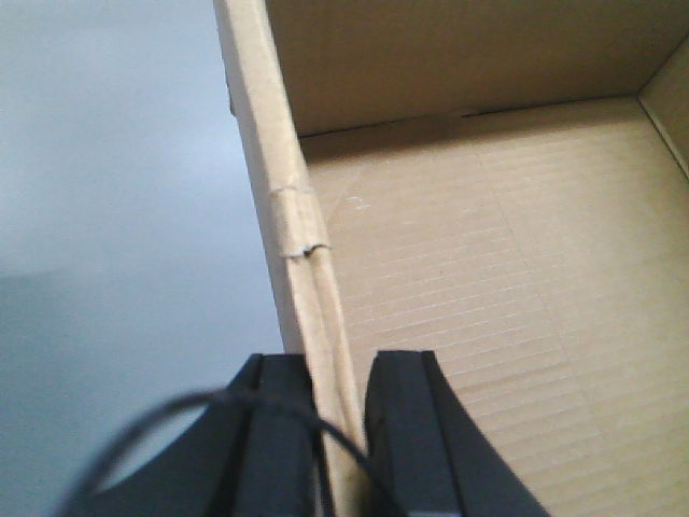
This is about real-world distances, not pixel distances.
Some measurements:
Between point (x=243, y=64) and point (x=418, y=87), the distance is 9.5 in.
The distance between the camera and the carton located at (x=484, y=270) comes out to 12.8 in.
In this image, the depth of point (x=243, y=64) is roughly 4.7 in.
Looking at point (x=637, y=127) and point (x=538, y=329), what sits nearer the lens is point (x=538, y=329).
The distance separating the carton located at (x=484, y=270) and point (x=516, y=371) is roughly 2.4 in.
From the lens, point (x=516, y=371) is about 11.8 in away.
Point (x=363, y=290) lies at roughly 12.3 in from the camera.
